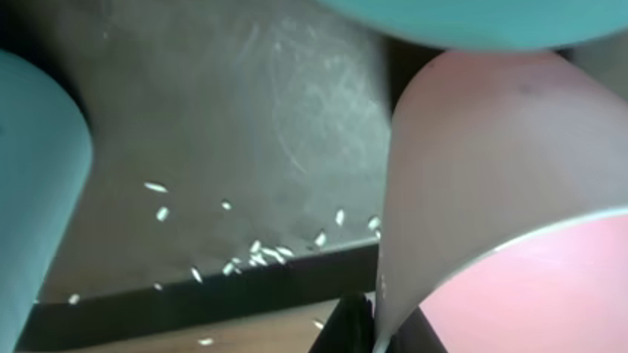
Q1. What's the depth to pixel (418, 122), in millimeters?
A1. 111 millimeters.

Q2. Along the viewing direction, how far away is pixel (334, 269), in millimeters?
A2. 189 millimeters.

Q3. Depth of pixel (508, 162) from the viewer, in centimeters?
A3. 7.5 centimeters.

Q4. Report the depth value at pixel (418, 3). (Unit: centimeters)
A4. 8.6 centimeters.

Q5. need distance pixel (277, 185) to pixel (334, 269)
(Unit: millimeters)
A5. 44 millimeters.

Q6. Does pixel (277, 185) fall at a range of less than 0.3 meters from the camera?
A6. Yes.

